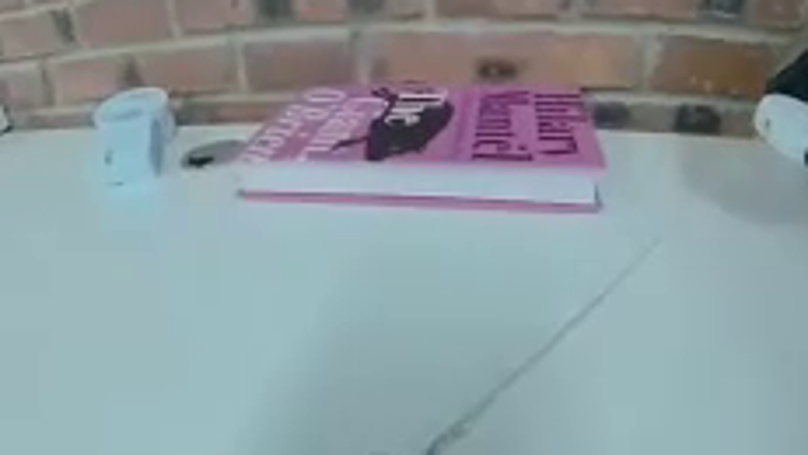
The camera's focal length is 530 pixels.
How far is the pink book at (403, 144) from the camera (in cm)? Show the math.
Actual size ≈ 23.3 cm
Edge pixels: (250, 141), (600, 149)
Size in pixels = √((600 − 250)² + (149 − 141)²) = 350 px
Distance = focal length × actual size ÷ size in pixels = 530 × 23.3 ÷ 350 = 35.3 cm
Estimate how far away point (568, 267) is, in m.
0.26
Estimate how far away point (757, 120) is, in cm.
24.8
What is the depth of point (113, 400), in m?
0.21
